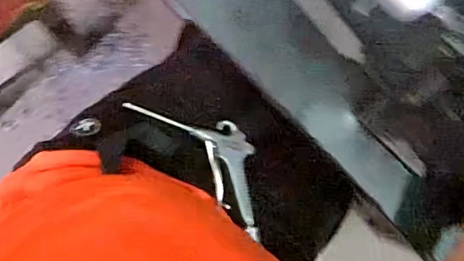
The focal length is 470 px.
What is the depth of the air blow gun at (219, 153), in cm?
58.1
